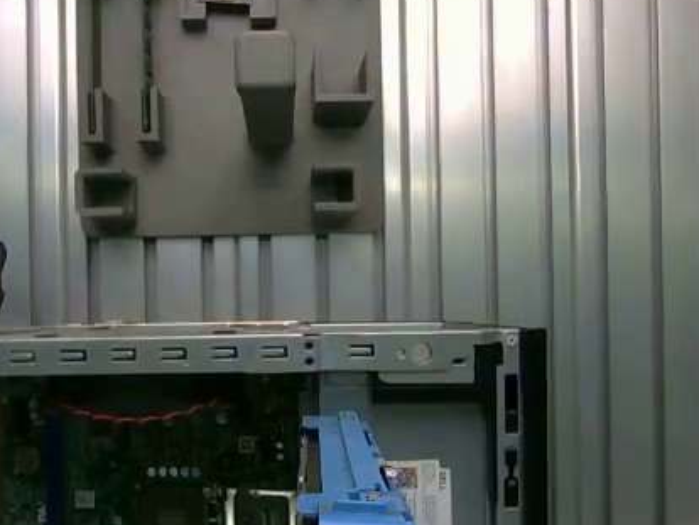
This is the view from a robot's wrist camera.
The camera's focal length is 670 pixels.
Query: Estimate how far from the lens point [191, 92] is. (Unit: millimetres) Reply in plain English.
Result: The camera sees point [191, 92] at a depth of 456 millimetres.
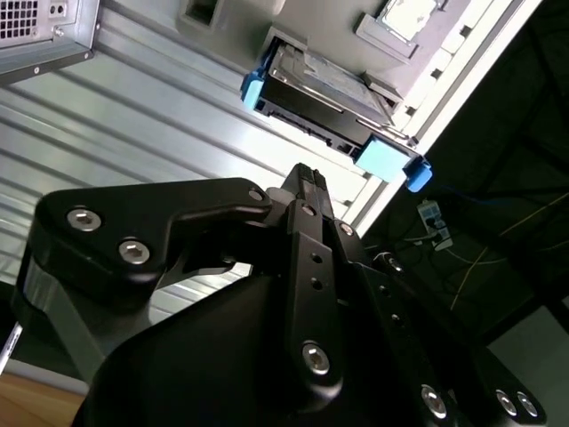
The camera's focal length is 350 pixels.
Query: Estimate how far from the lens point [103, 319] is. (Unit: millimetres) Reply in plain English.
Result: The camera sees point [103, 319] at a depth of 68 millimetres.
